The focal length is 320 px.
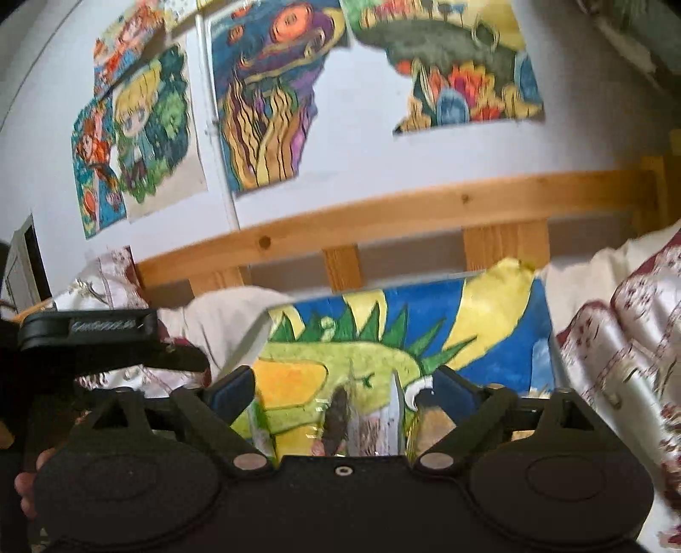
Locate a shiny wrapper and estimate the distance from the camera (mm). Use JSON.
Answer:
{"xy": [383, 421], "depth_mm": 225}

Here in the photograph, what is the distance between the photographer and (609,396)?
16.8 cm

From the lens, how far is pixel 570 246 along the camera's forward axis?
0.35 metres

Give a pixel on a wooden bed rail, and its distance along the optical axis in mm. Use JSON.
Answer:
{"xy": [426, 209], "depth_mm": 379}

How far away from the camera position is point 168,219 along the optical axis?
56.8 centimetres

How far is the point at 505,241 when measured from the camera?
0.36 meters

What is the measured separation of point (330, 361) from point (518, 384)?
8.10 inches

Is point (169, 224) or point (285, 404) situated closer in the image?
point (285, 404)

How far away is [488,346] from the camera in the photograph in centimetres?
28.9

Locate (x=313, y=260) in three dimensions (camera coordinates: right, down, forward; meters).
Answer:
(-0.046, -0.047, 0.452)

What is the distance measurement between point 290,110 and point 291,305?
30.7 centimetres

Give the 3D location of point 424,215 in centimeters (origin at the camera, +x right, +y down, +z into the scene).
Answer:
(9.9, -9.7, 38.3)

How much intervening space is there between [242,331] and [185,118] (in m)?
0.42

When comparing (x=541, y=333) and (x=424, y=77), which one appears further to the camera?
(x=424, y=77)

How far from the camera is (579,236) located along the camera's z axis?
33.9cm

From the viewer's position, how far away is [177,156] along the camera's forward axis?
0.52 m

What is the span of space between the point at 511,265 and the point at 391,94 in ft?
0.98

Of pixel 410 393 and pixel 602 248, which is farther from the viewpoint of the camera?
pixel 602 248

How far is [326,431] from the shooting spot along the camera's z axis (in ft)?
0.88
